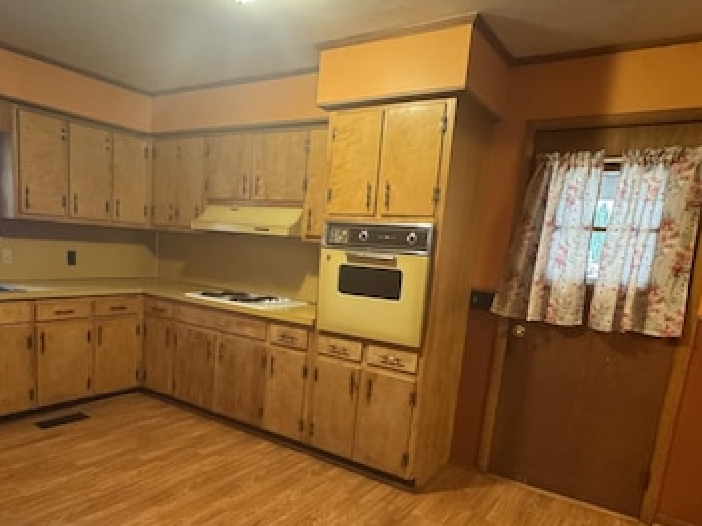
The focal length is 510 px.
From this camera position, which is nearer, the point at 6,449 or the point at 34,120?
the point at 6,449

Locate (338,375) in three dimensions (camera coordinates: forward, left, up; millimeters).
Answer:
(3252, 99, -752)

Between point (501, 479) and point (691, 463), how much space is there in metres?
1.02

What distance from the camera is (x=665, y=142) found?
3.04 m

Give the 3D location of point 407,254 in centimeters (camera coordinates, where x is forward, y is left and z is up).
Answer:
(299, -30, 2)

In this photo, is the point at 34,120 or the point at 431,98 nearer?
the point at 431,98

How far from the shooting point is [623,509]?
296cm

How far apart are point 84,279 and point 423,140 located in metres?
3.29

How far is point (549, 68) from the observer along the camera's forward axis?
131 inches

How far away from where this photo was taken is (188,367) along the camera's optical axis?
3943 mm

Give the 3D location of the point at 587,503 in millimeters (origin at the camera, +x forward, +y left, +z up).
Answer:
(3058, -1413, -1473)

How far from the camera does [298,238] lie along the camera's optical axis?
3989 mm

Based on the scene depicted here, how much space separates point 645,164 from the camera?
9.86 feet

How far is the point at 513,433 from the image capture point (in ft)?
10.8

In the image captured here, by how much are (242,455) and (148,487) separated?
2.34ft

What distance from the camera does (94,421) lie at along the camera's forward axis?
354 cm

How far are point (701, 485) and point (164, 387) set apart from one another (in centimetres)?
371

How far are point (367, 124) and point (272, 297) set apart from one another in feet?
5.48

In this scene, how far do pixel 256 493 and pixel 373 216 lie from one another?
5.81 feet

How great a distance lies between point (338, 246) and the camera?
3.29 m

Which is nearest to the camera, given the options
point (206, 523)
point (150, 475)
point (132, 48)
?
point (206, 523)

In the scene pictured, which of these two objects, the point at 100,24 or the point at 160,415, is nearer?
the point at 100,24

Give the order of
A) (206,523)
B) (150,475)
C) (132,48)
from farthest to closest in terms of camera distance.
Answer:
(132,48) → (150,475) → (206,523)
